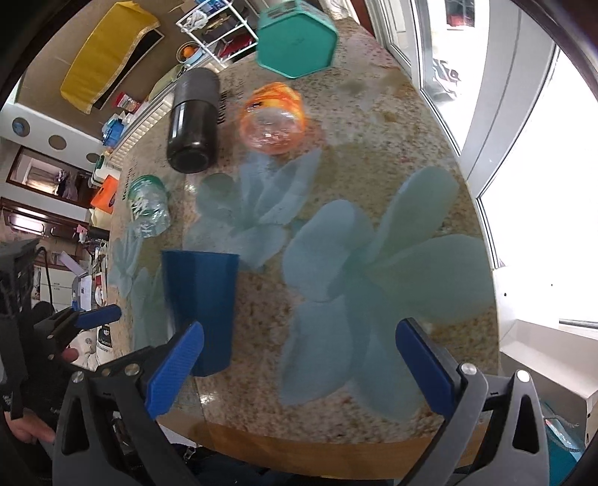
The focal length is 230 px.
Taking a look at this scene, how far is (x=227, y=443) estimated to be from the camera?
0.210 m

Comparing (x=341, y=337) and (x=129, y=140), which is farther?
(x=129, y=140)

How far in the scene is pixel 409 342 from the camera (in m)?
0.095

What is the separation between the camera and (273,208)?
0.229 m

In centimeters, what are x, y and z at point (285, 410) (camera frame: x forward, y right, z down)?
(19.0, -1.5, 15.5)

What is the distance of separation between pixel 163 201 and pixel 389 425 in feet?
1.217

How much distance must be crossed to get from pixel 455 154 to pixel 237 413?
35.4cm

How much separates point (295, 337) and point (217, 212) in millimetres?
168

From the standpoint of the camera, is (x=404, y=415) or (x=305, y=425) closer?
(x=404, y=415)

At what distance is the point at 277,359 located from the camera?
0.664 feet

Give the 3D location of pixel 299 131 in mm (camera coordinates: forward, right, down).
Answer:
(198, -1, -118)

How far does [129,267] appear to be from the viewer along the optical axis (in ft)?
1.133

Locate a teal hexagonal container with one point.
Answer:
(297, 39)

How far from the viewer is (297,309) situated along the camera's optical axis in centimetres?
20.2

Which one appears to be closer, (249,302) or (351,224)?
(351,224)

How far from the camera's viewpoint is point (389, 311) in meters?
0.171

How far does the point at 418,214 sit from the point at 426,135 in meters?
0.085

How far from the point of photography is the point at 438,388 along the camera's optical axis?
0.209ft
